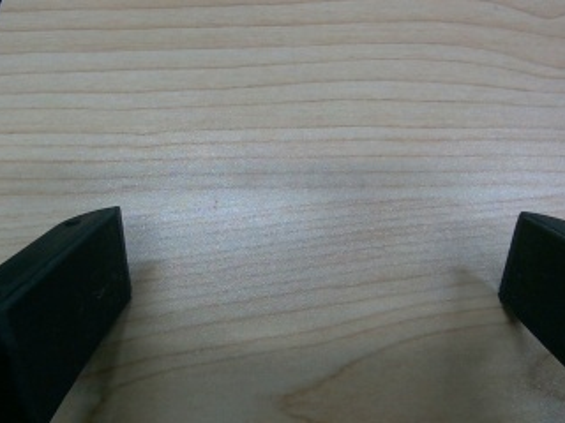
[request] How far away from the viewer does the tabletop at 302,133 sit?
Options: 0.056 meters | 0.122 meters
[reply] 0.122 meters
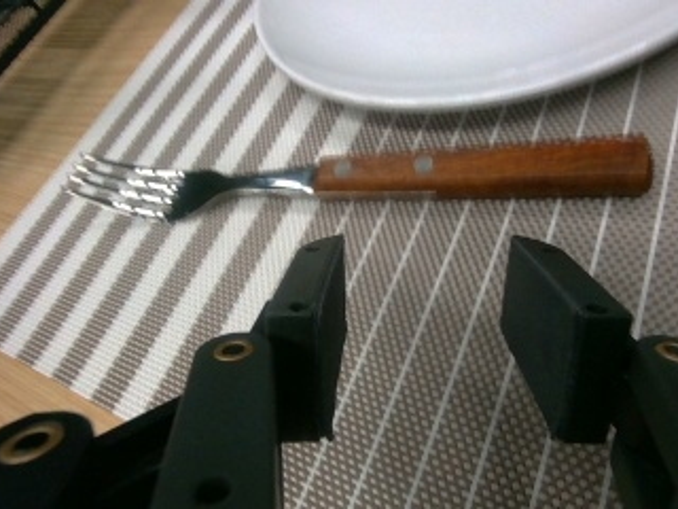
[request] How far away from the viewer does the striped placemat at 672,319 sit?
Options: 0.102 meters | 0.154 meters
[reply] 0.102 meters
